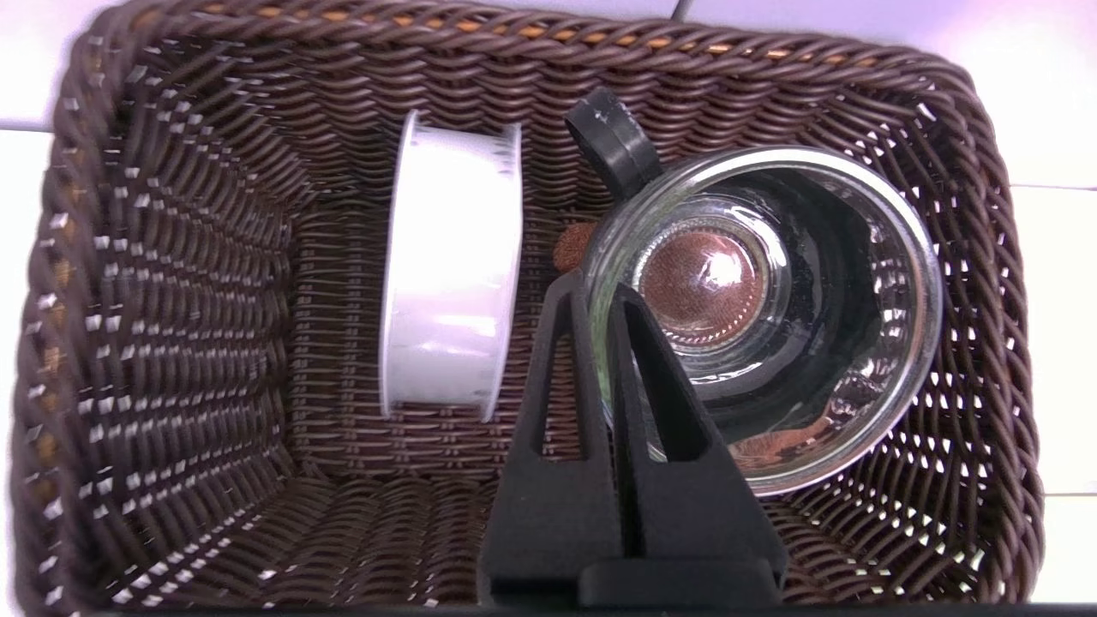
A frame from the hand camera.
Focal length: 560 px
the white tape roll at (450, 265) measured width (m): 0.039
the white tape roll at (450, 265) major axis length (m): 0.088
